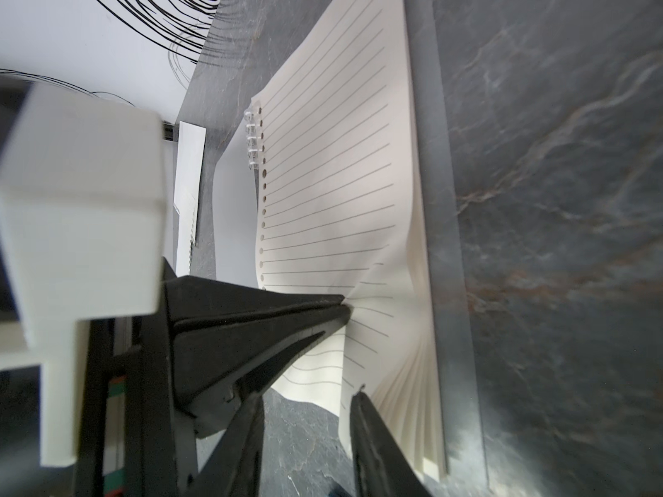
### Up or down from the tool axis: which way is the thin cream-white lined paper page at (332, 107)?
It's up in the gripper's frame.

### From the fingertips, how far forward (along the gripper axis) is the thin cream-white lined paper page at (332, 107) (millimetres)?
108 millimetres along the approach axis.

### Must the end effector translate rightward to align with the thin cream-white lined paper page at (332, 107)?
yes

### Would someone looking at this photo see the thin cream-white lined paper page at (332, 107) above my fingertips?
Yes.

